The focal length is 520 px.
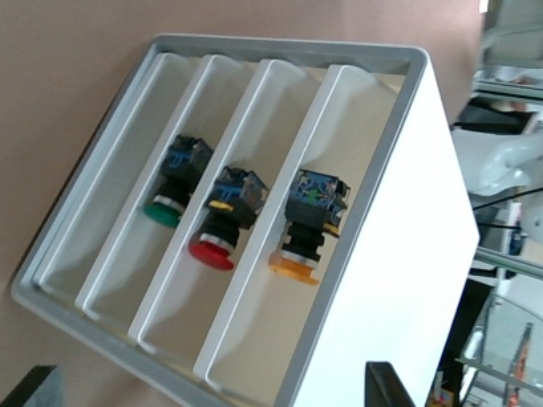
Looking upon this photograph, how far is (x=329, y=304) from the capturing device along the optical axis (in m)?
0.32

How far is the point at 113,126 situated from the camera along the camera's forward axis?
0.49 m

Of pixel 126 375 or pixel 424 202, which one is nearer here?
pixel 424 202

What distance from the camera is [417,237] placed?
0.43 meters

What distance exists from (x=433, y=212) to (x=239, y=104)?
7.52 inches

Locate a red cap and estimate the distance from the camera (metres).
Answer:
(214, 251), 0.400 metres

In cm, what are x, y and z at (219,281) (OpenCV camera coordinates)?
(-4.1, 6.2, 41.0)

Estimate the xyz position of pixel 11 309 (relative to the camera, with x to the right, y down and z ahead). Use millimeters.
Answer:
(-240, 98, 466)

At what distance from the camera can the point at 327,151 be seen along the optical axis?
396 mm

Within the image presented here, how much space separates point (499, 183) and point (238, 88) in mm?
888

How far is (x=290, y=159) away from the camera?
1.252 ft

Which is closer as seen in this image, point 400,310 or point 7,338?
point 400,310

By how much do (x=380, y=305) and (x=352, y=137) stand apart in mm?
129

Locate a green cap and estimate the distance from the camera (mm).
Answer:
[167, 204], 443 mm

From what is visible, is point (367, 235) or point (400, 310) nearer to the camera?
point (367, 235)

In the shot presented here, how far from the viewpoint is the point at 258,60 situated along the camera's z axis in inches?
17.86

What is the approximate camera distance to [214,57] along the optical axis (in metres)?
0.47

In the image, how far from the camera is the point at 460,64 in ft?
4.55

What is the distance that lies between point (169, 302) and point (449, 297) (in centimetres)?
32.8
